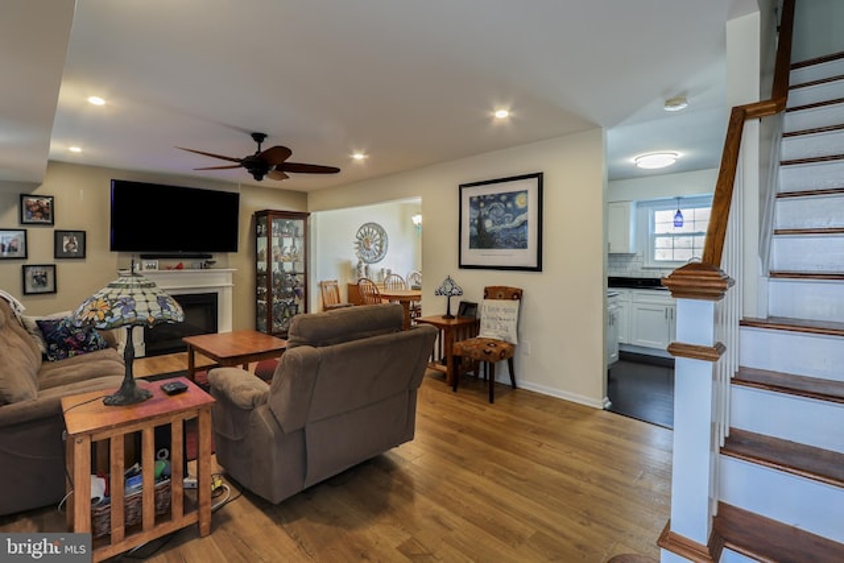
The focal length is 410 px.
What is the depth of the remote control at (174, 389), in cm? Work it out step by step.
Opposite edges: (162, 390), (187, 386)
True size across the view ≈ 13.3 cm
Size in the image = √((187 - 162)² + (390 - 386)²) = 25 px
Distance from the camera = focal length · true size / size in the image = 410 · 13.3 / 25 = 218.1 cm
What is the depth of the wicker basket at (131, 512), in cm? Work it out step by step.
Opposite edges: (91, 521), (171, 496)
True size across the view ≈ 37.0 cm
Size in the image = √((171 - 91)² + (521 - 496)²) = 84 px
Distance from the camera = focal length · true size / size in the image = 410 · 37.0 / 84 = 180.6 cm
